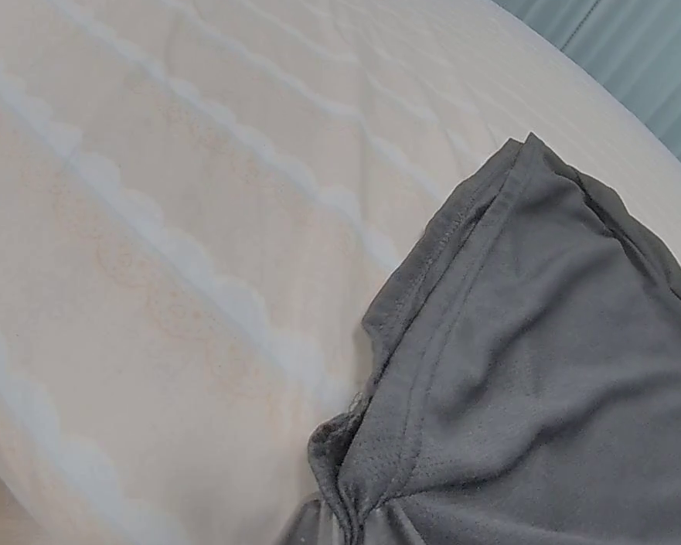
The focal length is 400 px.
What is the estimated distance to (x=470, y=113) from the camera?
1.145 feet

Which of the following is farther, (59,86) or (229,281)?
(59,86)

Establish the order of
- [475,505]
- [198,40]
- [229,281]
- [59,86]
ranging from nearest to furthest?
[475,505] < [229,281] < [59,86] < [198,40]

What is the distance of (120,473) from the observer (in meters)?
0.104

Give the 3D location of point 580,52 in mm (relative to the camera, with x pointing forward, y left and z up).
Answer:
(1237, -874, 823)

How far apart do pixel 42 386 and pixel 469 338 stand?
161 mm

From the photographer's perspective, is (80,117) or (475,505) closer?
(475,505)

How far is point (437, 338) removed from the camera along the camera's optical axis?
15.6 cm

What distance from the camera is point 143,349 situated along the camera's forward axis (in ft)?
0.412

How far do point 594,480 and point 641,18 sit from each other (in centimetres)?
163.2

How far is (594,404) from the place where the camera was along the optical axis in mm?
171

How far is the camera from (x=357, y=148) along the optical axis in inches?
9.35

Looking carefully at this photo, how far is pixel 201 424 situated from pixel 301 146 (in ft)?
0.509

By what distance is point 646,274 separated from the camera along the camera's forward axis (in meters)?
0.279

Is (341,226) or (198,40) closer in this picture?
(341,226)

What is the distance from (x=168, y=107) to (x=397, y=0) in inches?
20.07

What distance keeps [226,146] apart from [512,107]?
364 mm

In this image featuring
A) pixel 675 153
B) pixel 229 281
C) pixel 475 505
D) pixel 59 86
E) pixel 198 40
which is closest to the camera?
pixel 475 505

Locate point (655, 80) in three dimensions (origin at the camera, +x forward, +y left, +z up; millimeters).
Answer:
(1130, -1122, 706)

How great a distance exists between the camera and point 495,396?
153 millimetres

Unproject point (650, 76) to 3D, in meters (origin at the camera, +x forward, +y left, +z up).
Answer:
(1.133, -1.104, 0.722)

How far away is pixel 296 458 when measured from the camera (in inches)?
4.91

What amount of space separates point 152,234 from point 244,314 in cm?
4.9
